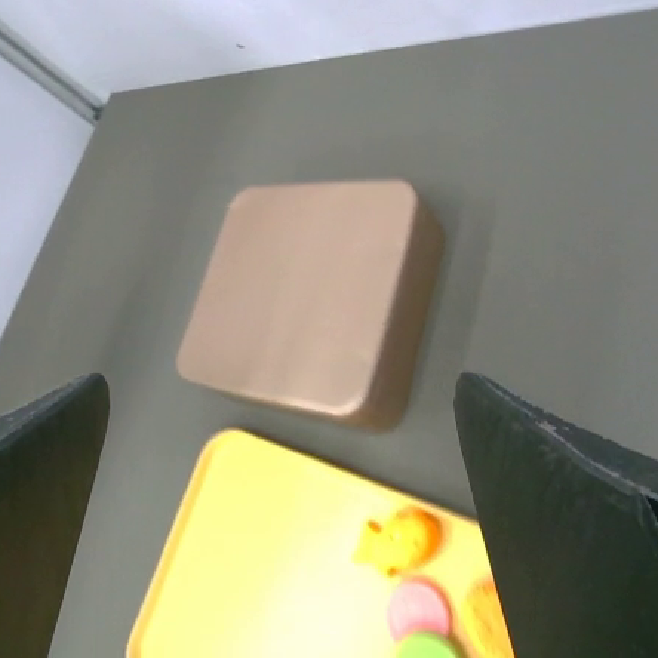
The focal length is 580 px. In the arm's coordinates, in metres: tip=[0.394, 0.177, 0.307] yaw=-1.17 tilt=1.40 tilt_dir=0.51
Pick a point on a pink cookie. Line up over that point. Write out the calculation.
Pink cookie: at (418, 609)
Going straight down, the gripper lands at: (520, 525)
Gap right in the image ≈ -0.070 m
Gap up in the image ≈ -0.047 m
Image right, in the arm's axes = (cos(yaw), sin(yaw)) = (cos(-1.17), sin(-1.17)) = (0.390, -0.921)
Image up, in the arm's axes = (-sin(yaw), cos(yaw)) = (0.921, 0.390)
Move = gap right · image right + gap up · image up = -0.070 · (0.390, -0.921) + (-0.047) · (0.921, 0.390) = (-0.071, 0.046) m
Goal = tip + move = (0.394, 0.177) + (-0.071, 0.046) = (0.323, 0.223) m
Length of the move = √((-0.071)² + 0.046²) = 0.085 m
Lined up already (within 0.02 m)? 0.085 ≥ 0.02, so no
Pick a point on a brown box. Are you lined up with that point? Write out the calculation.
Brown box: at (313, 303)
Going straight down, the gripper lands at: (520, 525)
Gap right in the image ≈ -0.108 m
Gap up in the image ≈ 0.157 m
Image right, in the arm's axes = (cos(yaw), sin(yaw)) = (cos(-1.17), sin(-1.17)) = (0.390, -0.921)
Image up, in the arm's axes = (-sin(yaw), cos(yaw)) = (0.921, 0.390)
Move = gap right · image right + gap up · image up = -0.108 · (0.390, -0.921) + 0.157 · (0.921, 0.390) = (0.102, 0.161) m
Goal = tip + move = (0.394, 0.177) + (0.102, 0.161) = (0.496, 0.338) m
Length of the move = √(0.102² + 0.161²) = 0.191 m
Lined up (within 0.02 m)? 0.191 ≥ 0.02, so no
